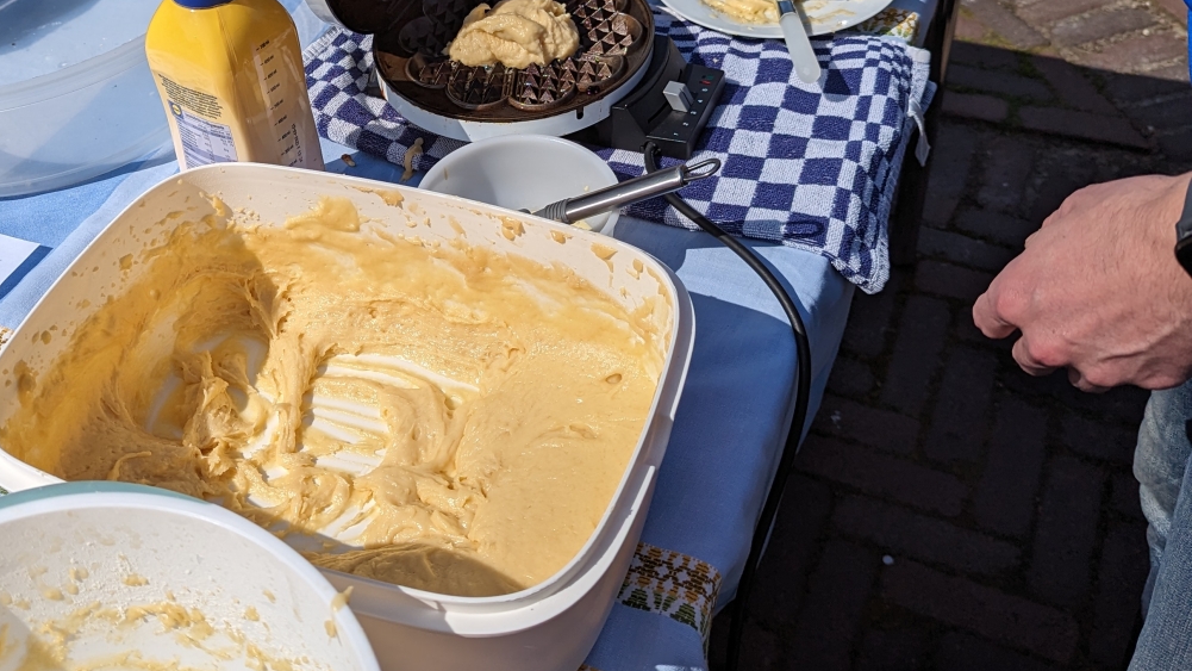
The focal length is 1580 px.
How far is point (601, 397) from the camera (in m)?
0.888
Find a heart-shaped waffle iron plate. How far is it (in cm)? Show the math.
Location: (536, 82)
Edges: (376, 60), (651, 24)
Apparent size = √((651 − 376)² + (60 − 24)²) = 277 px
Real size ≈ 19.2 cm
Depth = focal length × real size / apparent size = 1580 × 19.2 / 277 = 109.5 cm
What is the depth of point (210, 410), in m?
0.935
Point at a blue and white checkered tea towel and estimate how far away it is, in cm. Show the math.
Location: (753, 131)
Edges: (312, 98), (899, 154)
Apparent size = √((899 − 312)² + (154 − 98)²) = 590 px
Real size ≈ 40.6 cm
Depth = focal length × real size / apparent size = 1580 × 40.6 / 590 = 108.7 cm
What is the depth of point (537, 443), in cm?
87.2
